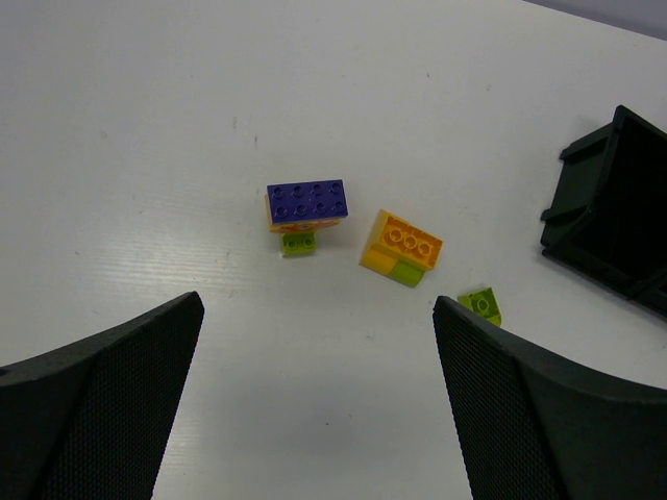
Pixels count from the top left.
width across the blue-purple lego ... 31 mm
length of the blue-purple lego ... 61 mm
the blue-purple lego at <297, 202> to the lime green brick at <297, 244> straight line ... 70 mm
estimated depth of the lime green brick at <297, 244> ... 389 mm
